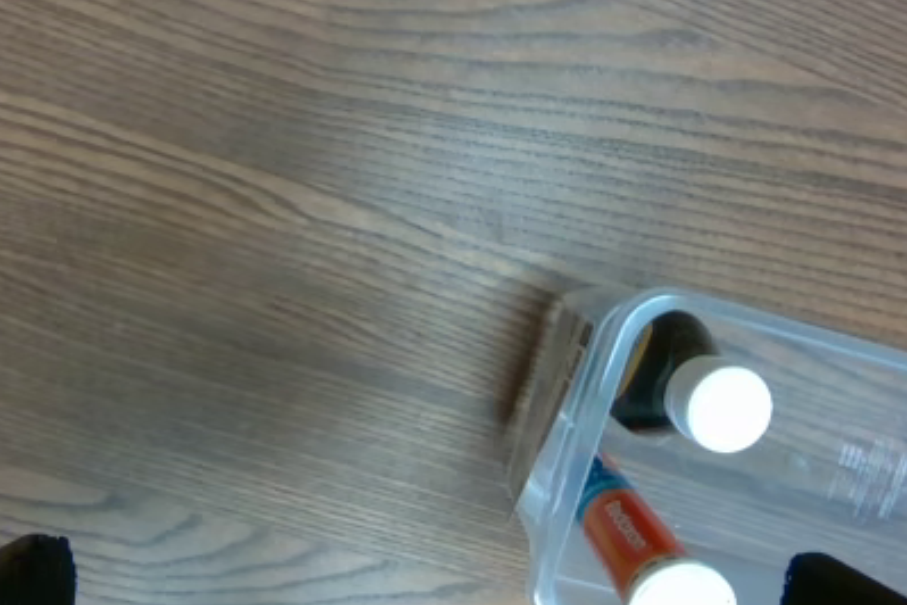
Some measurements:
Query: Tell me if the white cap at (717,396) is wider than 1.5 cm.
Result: yes
